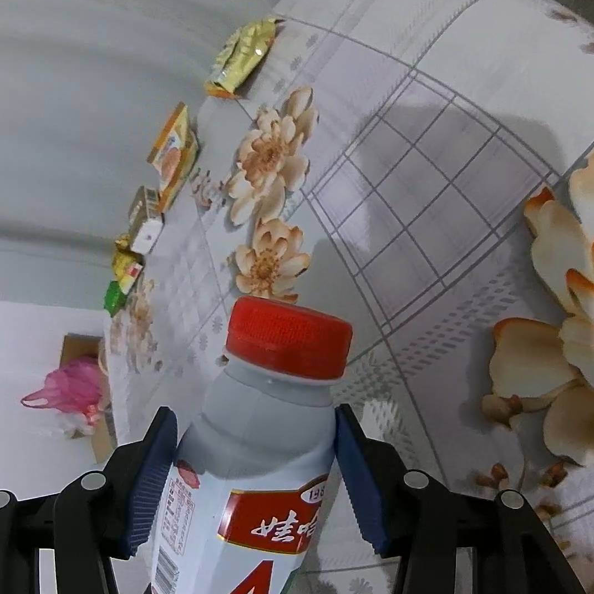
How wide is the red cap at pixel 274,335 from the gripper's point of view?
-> 2.0 centimeters
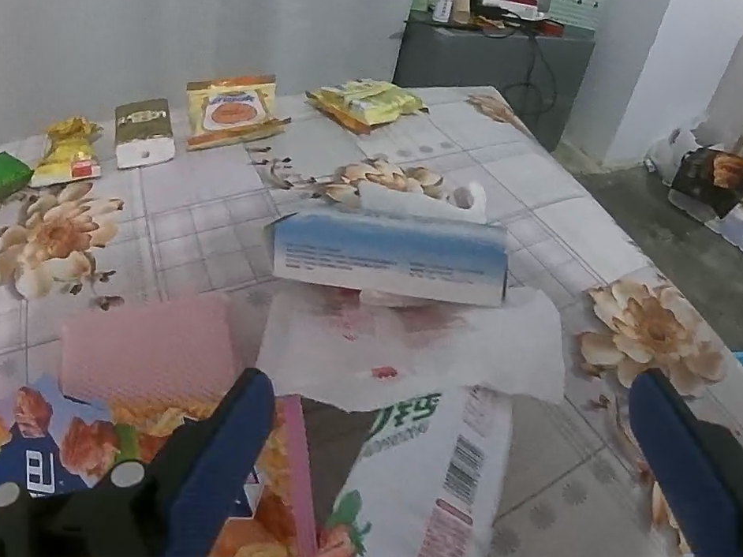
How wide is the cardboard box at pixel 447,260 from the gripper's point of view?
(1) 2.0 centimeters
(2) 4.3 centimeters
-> 2
